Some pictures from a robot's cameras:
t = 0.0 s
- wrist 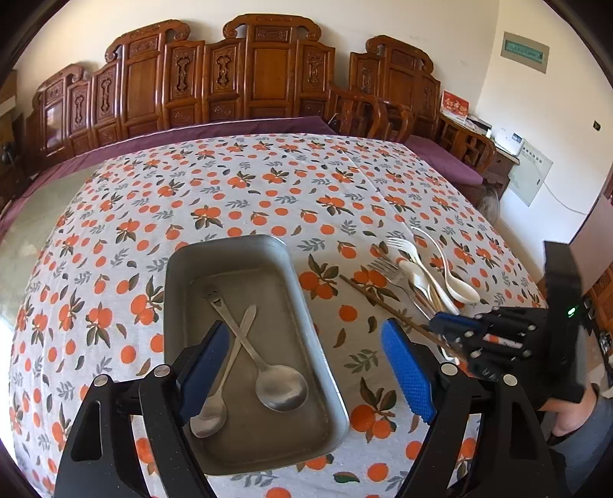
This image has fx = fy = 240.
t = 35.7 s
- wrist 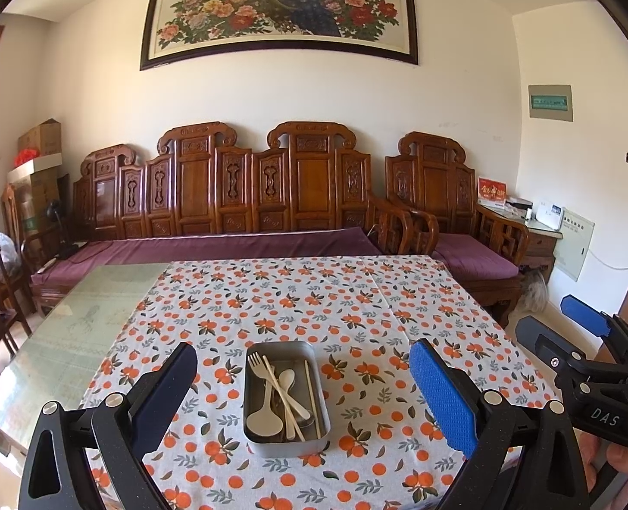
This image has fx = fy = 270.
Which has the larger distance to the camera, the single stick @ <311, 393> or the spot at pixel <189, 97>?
It's the spot at pixel <189, 97>.
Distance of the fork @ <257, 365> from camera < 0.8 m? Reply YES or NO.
YES
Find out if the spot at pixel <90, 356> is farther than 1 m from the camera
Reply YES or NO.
NO
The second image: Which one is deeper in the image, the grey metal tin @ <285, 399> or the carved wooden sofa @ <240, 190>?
It's the carved wooden sofa.
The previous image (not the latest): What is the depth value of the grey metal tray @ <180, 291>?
Somewhere near 0.223 m.
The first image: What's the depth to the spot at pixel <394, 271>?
0.302 m.
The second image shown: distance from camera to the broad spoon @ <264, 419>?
I'd estimate 0.340 m.
